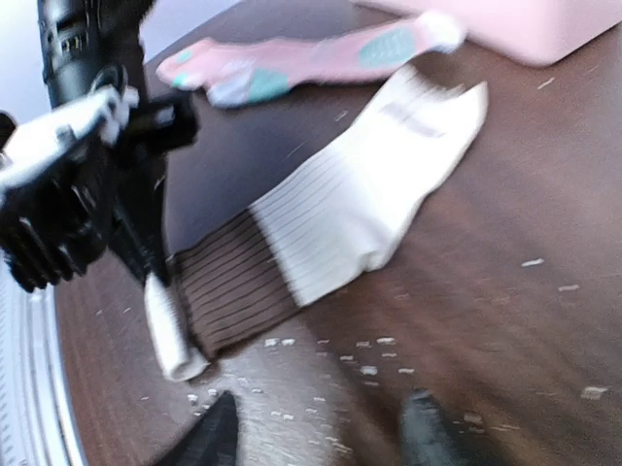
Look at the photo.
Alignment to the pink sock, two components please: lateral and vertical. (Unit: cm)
7.5 left and 10.9 up
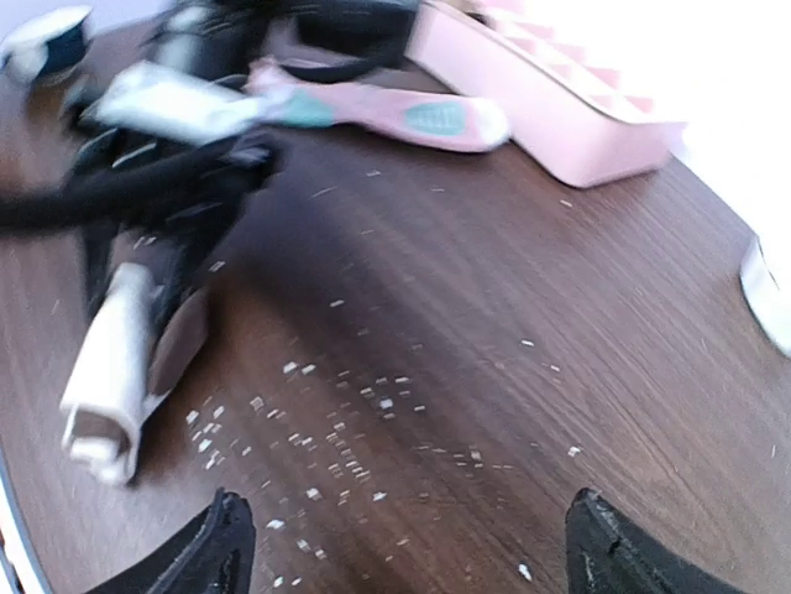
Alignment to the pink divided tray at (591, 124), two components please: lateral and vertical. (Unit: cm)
14.3 right and 9.3 up
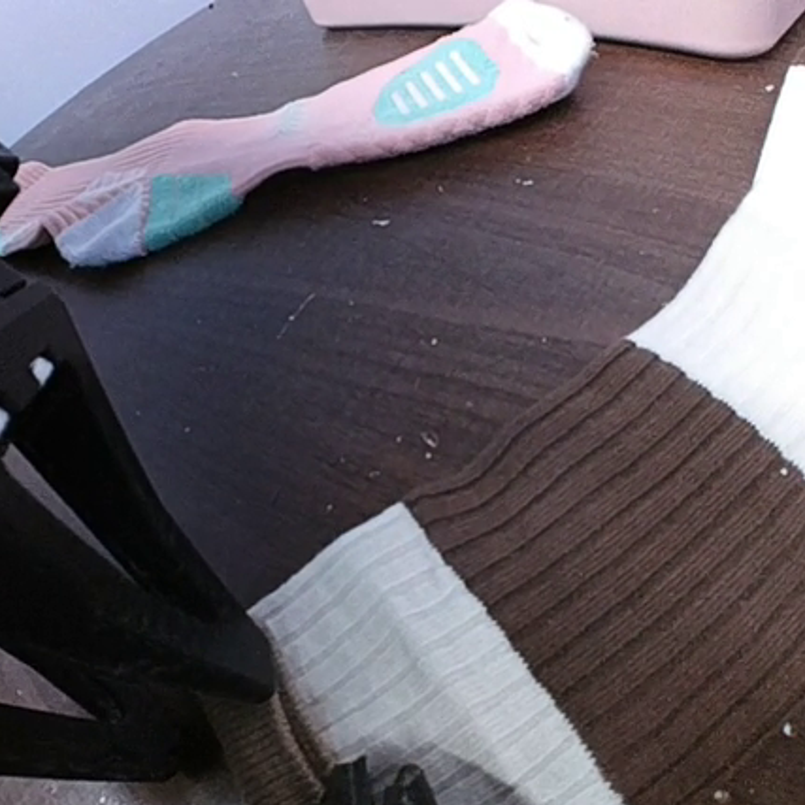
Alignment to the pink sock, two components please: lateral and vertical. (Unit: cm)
11.1 left and 8.3 up
